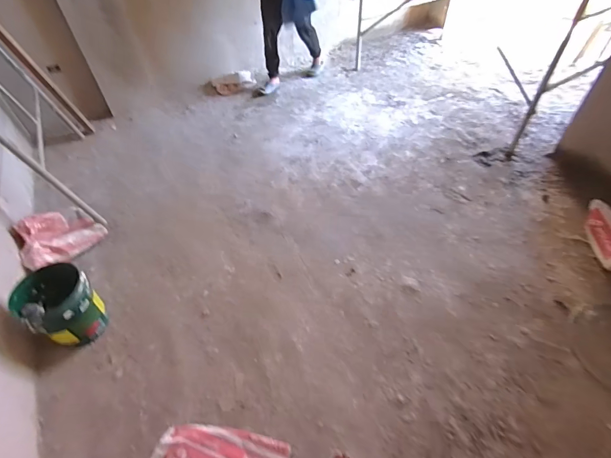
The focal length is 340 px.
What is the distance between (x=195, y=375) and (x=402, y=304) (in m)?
1.020

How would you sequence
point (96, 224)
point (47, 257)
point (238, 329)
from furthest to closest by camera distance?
point (96, 224), point (47, 257), point (238, 329)

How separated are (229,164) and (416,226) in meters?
1.423

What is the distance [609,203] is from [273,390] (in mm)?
2301

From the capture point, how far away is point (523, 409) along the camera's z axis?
1.411 meters

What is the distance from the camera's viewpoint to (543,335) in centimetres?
168.3

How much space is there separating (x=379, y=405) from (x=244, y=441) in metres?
0.545

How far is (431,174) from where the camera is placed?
239.7cm

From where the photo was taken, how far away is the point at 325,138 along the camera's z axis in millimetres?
2720

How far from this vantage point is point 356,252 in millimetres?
1912

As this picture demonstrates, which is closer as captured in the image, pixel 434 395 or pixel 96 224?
pixel 434 395

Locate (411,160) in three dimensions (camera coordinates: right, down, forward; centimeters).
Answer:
(75.4, -49.3, 250.4)

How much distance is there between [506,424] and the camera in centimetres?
140.9

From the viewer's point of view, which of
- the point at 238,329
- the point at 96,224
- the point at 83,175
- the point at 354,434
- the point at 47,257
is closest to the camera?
the point at 354,434

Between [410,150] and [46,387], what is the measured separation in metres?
2.553

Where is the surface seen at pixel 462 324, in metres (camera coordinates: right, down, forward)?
(0.771, 0.471, 1.724)

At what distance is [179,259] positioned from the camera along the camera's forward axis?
1.902 metres

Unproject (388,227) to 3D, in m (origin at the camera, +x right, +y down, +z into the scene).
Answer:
(0.482, -0.011, 2.024)

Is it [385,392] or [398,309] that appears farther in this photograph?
[398,309]

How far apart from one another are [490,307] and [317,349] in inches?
33.98

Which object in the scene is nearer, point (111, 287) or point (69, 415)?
point (69, 415)

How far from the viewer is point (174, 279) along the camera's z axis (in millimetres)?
1809

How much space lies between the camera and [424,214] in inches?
85.37
